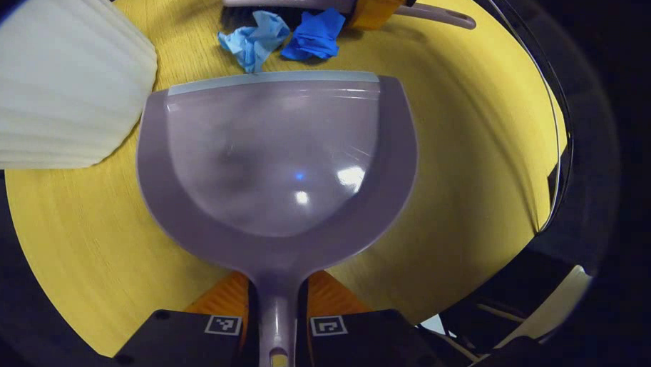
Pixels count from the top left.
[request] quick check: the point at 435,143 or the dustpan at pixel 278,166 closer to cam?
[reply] The dustpan at pixel 278,166 is nearer.
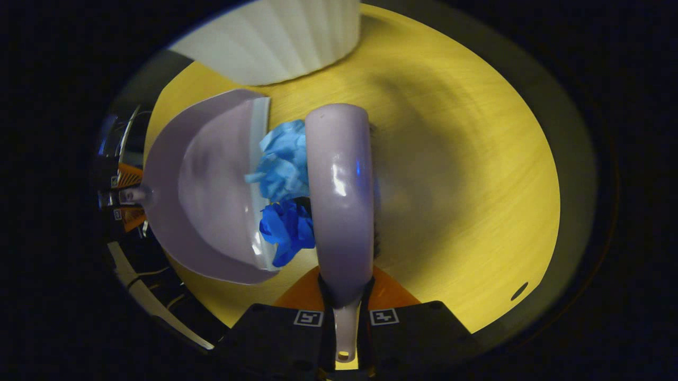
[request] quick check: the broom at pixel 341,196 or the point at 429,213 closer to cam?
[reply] The broom at pixel 341,196 is nearer.
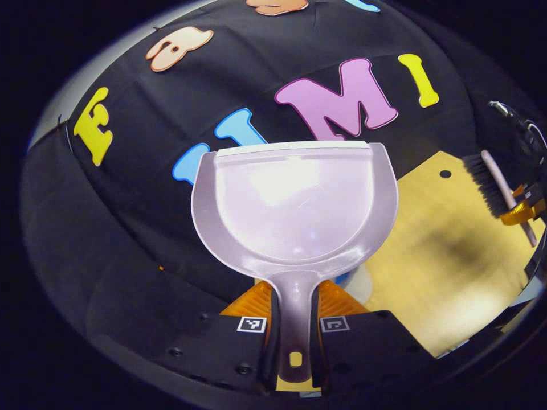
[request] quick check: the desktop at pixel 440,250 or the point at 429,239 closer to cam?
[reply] The desktop at pixel 440,250 is nearer.
